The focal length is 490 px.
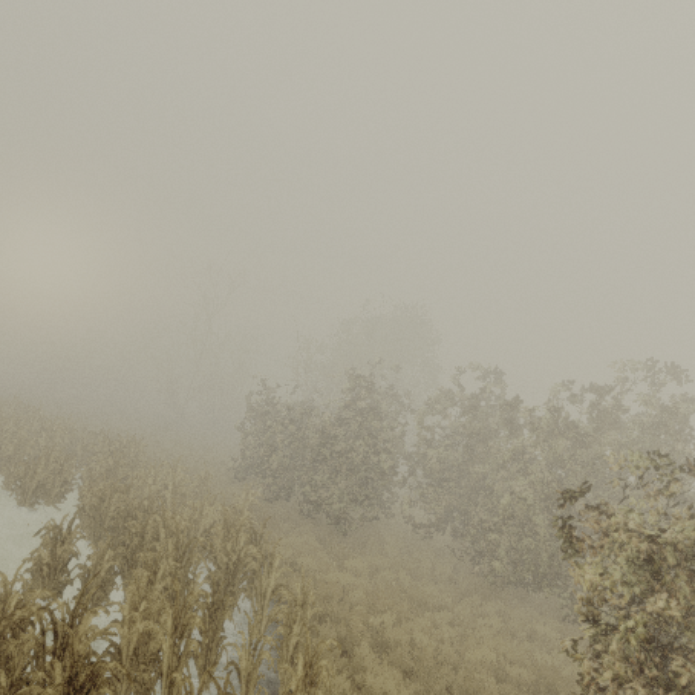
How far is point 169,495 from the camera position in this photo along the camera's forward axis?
577 inches

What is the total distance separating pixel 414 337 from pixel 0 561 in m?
30.2

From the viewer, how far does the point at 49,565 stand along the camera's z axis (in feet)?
30.8

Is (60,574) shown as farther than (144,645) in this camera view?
Yes

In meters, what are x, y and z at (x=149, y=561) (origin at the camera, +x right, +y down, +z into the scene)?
(-3.52, 3.73, 8.90)

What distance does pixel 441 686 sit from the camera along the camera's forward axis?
8.99m

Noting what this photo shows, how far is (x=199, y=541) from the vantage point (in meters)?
9.40

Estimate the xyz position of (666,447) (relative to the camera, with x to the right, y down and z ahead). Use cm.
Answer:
(860, 264, 1403)

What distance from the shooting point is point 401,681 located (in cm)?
825

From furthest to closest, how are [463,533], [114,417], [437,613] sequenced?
1. [114,417]
2. [463,533]
3. [437,613]

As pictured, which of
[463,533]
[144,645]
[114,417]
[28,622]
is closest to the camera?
[28,622]

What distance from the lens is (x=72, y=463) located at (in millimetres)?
16595

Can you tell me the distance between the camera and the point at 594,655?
22.5ft

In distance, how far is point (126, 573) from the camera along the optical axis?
35.3 ft

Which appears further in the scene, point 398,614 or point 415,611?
point 415,611

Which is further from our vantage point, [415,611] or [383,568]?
[383,568]

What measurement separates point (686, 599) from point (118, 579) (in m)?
10.8

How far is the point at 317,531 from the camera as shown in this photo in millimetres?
17332

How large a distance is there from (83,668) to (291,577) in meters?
7.83

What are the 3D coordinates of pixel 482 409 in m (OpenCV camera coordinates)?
(4.94, 2.21, 18.63)

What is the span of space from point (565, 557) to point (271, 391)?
19.6 metres
